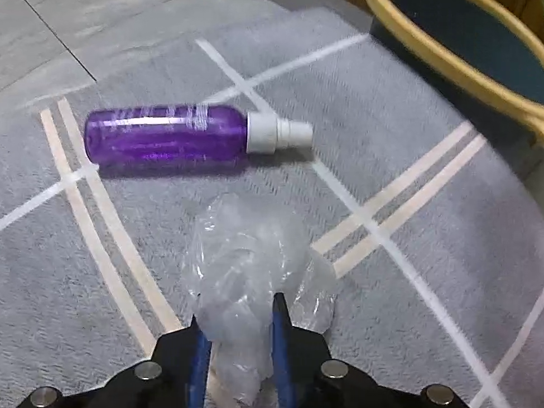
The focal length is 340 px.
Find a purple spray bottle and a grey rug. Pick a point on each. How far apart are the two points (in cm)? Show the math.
Purple spray bottle: pixel (167, 133), depth ≈ 17.3 cm
Grey rug: pixel (19, 281), depth ≈ 16.1 cm
Offset in the image plane ≈ 11.6 cm
Depth offset = 17.3 - 16.1 = 1.2 cm
Straight-line distance = sqrt(offset in the image plane^2 + depth offset^2) = sqrt(11.6^2 + 1.2^2) = 11.7 cm
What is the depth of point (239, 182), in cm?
19.2
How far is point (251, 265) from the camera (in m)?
0.13
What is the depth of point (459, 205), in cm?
18.7
